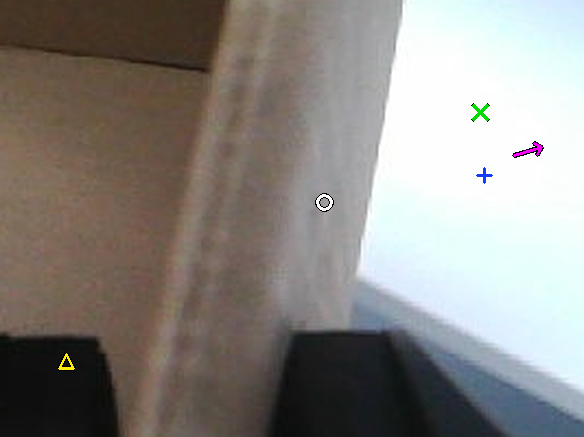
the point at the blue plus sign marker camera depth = 569 millimetres
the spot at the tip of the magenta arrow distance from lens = 579 millimetres
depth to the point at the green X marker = 586 millimetres
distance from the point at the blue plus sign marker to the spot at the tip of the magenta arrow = 36 millimetres
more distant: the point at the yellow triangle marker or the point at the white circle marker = the point at the white circle marker
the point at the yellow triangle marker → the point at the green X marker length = 506 millimetres
